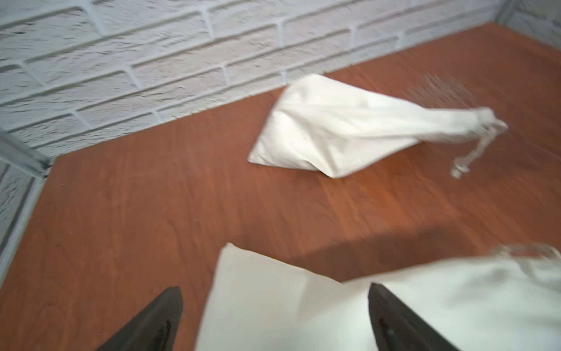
1. Does the direction the gripper faces take it within 3.5cm of the floppy cream cloth soil bag @ <334, 127>? Write 1 for yes and 0 for no.
0
2. In the approach direction, what's the distance between the fingertips and the floppy cream cloth soil bag @ <334, 127> (centimeters)? A rough figure will do.
22
